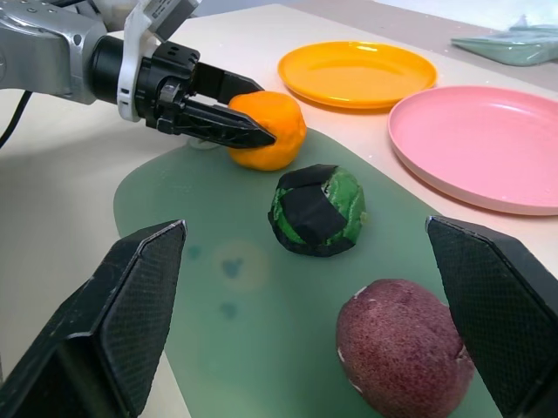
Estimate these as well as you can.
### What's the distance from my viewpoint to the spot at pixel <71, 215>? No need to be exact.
28 cm

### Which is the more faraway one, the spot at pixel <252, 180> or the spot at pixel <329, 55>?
the spot at pixel <329, 55>

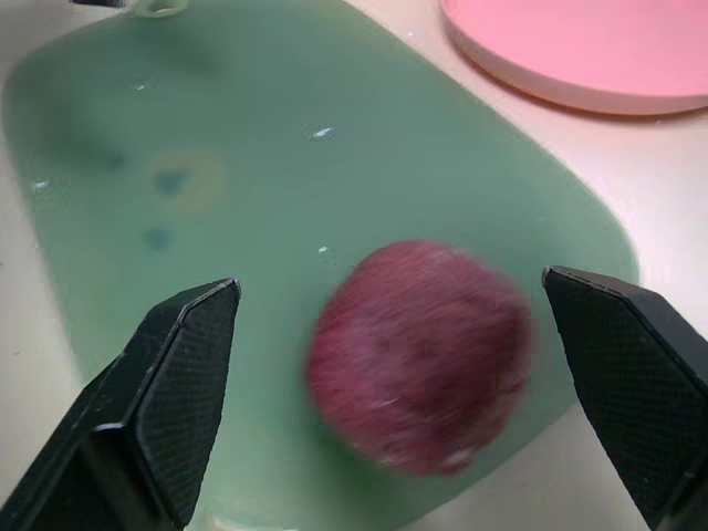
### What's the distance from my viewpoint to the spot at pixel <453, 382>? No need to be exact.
10 cm

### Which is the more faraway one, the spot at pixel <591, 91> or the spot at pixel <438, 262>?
the spot at pixel <591, 91>

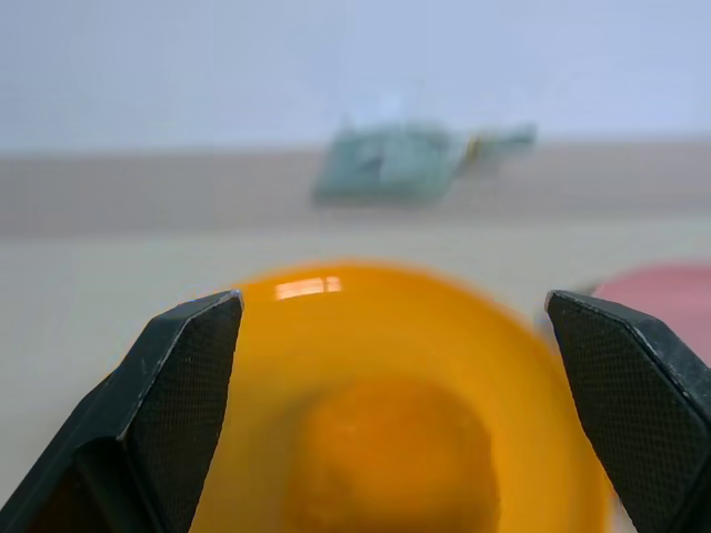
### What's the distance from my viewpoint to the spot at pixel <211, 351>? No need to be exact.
8 cm

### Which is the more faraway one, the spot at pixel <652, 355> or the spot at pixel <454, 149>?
the spot at pixel <454, 149>

